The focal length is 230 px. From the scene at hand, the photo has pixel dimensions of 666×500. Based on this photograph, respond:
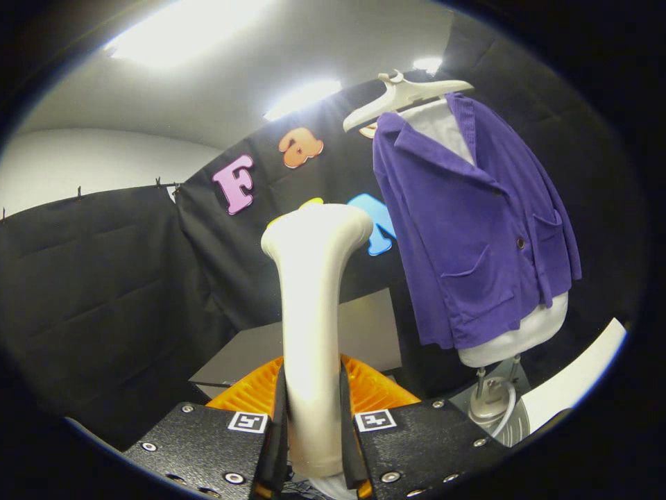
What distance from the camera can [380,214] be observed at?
3.251ft

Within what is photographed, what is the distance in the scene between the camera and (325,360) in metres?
0.108

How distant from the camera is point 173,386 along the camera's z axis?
2.127 ft

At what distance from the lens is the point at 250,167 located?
3.513 ft

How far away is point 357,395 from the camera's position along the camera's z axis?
8.5 cm

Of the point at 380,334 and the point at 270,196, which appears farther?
the point at 270,196

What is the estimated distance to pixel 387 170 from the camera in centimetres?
43.3

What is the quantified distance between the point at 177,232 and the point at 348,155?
1.047 metres

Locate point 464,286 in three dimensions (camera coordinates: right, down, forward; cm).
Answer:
(26.8, 8.0, 40.0)

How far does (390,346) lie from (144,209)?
1.352 meters

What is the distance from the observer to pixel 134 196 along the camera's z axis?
880 millimetres

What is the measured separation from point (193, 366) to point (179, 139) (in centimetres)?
255.7

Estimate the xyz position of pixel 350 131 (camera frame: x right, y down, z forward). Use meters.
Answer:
(0.049, -0.322, 0.472)

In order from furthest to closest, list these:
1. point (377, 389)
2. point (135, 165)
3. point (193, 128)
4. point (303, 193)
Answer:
point (193, 128)
point (135, 165)
point (303, 193)
point (377, 389)

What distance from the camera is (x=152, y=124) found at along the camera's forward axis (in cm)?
131.2

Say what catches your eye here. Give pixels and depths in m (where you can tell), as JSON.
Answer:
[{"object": "white garment steamer", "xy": [313, 305], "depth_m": 0.122}, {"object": "metal stand", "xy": [494, 403]}, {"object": "purple jacket", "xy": [469, 229], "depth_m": 0.391}, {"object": "white hanger", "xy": [403, 96]}]

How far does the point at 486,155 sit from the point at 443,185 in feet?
0.446

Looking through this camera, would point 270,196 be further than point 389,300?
Yes
